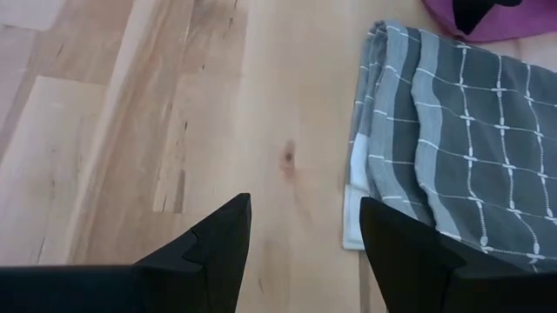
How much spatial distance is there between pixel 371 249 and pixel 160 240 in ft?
0.398

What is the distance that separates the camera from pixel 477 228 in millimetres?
185

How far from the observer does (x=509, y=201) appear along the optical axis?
196mm

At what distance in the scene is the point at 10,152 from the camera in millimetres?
161

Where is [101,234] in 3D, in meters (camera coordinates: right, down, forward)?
(-0.101, 0.043, 0.156)

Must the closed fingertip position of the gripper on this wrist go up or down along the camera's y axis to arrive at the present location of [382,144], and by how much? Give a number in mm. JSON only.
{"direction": "up", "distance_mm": 28}

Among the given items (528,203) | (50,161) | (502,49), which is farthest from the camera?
(502,49)

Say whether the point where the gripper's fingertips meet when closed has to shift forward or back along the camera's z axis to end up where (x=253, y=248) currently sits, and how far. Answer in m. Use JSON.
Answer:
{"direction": "forward", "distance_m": 0.059}

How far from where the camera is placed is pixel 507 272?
2.25 inches

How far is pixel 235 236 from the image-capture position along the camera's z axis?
0.080m

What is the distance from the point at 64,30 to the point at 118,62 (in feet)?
0.143

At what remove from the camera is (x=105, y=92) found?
18.3 centimetres

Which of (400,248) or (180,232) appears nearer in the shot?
(400,248)

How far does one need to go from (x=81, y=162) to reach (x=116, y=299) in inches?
6.51

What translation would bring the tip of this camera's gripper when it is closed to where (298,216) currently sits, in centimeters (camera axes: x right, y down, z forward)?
(0.1, 1.9, 7.0)

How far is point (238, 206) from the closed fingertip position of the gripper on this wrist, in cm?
3.1

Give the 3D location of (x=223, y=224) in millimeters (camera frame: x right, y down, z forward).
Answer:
(-16, 18, 76)

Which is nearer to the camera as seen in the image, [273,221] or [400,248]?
[400,248]

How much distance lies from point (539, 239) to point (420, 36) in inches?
6.67

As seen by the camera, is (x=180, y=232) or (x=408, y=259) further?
(x=180, y=232)

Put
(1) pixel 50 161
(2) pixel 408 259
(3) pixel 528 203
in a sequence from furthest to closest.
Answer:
(3) pixel 528 203
(1) pixel 50 161
(2) pixel 408 259

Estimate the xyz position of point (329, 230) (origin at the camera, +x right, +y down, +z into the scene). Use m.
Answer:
(0.031, 0.047, 0.180)

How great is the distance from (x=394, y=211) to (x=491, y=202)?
0.150 m

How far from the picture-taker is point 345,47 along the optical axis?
9.10 inches

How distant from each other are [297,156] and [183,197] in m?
0.078

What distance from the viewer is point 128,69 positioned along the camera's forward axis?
0.627 ft

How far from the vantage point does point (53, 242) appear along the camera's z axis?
5.94 inches
